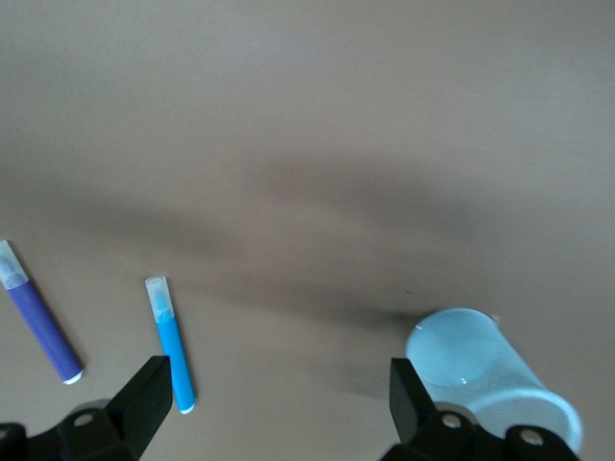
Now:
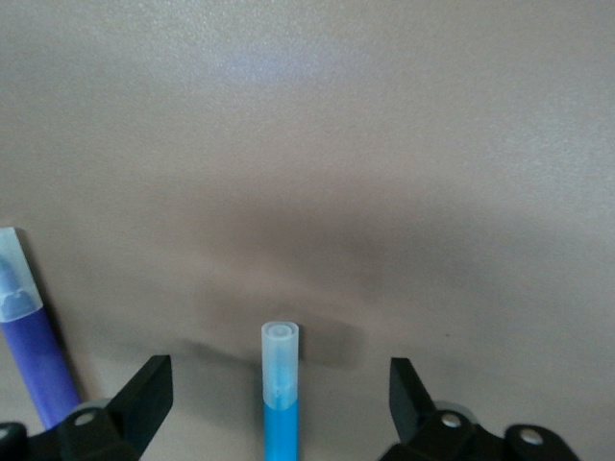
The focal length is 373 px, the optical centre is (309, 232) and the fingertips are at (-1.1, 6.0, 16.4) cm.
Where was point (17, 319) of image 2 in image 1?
[15, 287]
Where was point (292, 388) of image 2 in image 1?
[168, 310]
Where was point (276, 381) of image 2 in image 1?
[157, 307]
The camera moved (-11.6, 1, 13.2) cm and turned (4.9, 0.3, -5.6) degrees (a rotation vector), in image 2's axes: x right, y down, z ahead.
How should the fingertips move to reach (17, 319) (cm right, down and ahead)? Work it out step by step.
Same point in image 1: (15, 287)
Lens distortion: small
With the camera's turn undone = (15, 287) rotated by (-4.9, -0.3, 5.6) degrees = (2, 291)
Shift in y = 291 − 319 = -28 px
Pixels from centre = 291 − 232 = 59 px
Depth = (focal length × move down − pixels from centre × move ahead) ÷ shift = (373 × 1 − 59 × 13.2) ÷ (-28) = (373 − 778.8) ÷ (-28) = -405.8 ÷ (-28) = 14.5 cm
Right of the camera = (x − centre x) × depth ÷ focal length = (17 − 309) × 14.5 ÷ 373 = -11.4 cm
Down from the camera = (y − centre y) × depth ÷ focal length = (319 − 232) × 14.5 ÷ 373 = 3.4 cm
Offset = (right, down, depth) − fingertips = (-11.4, 3.4, 14.5) − (-1.1, 6.0, 16.4) = (-10.3, -2.6, -1.9) cm
Would the fingertips close on that exact spot? no
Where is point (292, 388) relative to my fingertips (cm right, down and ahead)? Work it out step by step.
Same point in image 1: (168, 310)
Lens distortion: small
With the camera's turn undone = (168, 310) rotated by (-4.9, -0.3, 5.6) degrees = (154, 329)
Shift in x = 154 − 292 = -138 px
Pixels from centre = 154 − 309 = -155 px
Depth = (focal length × move right − pixels from centre × move ahead) ÷ shift = (373 × (-11.6) − (-155) × 13.2) ÷ (-138) = (-4326.8 − (-2046)) ÷ (-138) = -2280.8 ÷ (-138) = 16.5 cm
Right of the camera = (x − centre x) × depth ÷ focal length = (292 − 309) × 16.5 ÷ 373 = -0.8 cm
Down from the camera = (y − centre y) × depth ÷ focal length = (388 − 232) × 16.5 ÷ 373 = 6.9 cm
Offset = (right, down, depth) − fingertips = (-0.8, 6.9, 16.5) − (-1.1, 6.0, 16.4) = (0.3, 0.9, 0.1) cm
Would the fingertips close on that exact spot? maybe
